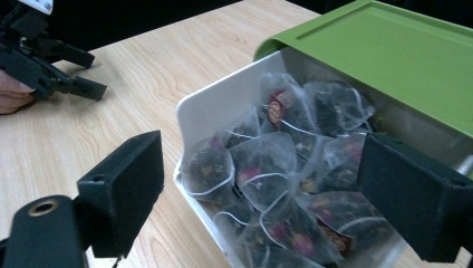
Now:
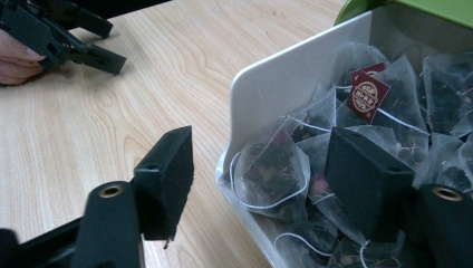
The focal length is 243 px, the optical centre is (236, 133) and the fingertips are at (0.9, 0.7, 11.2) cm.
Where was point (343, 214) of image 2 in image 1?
[255, 194]
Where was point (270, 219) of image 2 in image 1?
[214, 204]
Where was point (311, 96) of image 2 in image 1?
[245, 112]
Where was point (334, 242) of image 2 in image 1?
[252, 215]
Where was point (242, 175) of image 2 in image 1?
[189, 172]
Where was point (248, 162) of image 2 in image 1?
[193, 163]
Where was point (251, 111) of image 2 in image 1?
[198, 126]
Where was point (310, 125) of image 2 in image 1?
[240, 134]
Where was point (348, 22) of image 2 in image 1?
[263, 60]
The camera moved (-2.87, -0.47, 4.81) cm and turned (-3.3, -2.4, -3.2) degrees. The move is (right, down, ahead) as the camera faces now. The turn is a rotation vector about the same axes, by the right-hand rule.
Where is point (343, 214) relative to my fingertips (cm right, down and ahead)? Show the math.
Match in image 1: (255, 194)
Lens distortion: small
Without the rotation = (255, 194) rotated by (3.3, 2.4, 3.2) degrees = (262, 181)
Disparity in x = 262 - 343 = -81 px
Pixels from centre = 262 - 236 = 26 px
Depth = (focal length * move right - pixels from centre * move ahead) / disparity = (243 * (-2.87) - 26 * 4.81) / (-81) = (-697.41 - 125.06) / (-81) = -822.47 / (-81) = 10.2 cm
Right of the camera = (x - centre x) * depth / focal length = (343 - 236) * 10.2 / 243 = 4.5 cm
Down from the camera = (y - centre y) * depth / focal length = (214 - 133) * 10.2 / 243 = 3.4 cm
Offset = (right, down, depth) - fingertips = (4.5, 3.4, 10.2) - (0.9, 0.7, 11.2) = (3.6, 2.7, -1.0) cm
Would the fingertips close on that exact spot? no
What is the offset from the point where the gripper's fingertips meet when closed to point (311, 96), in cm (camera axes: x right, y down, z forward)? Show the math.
Match in image 1: (245, 112)
Lens distortion: small
Without the rotation = (245, 112) rotated by (3.3, 2.4, 3.2) degrees = (257, 99)
Disparity in x = 257 - 311 = -54 px
Pixels from centre = 257 - 236 = 21 px
Depth = (focal length * move right - pixels from centre * move ahead) / disparity = (243 * (-2.87) - 21 * 4.81) / (-54) = (-697.41 - 101.01) / (-54) = -798.42 / (-54) = 14.8 cm
Right of the camera = (x - centre x) * depth / focal length = (311 - 236) * 14.8 / 243 = 4.6 cm
Down from the camera = (y - centre y) * depth / focal length = (96 - 133) * 14.8 / 243 = -2.3 cm
Offset = (right, down, depth) - fingertips = (4.6, -2.3, 14.8) - (0.9, 0.7, 11.2) = (3.7, -3.0, 3.6) cm
Would the fingertips close on that exact spot? no
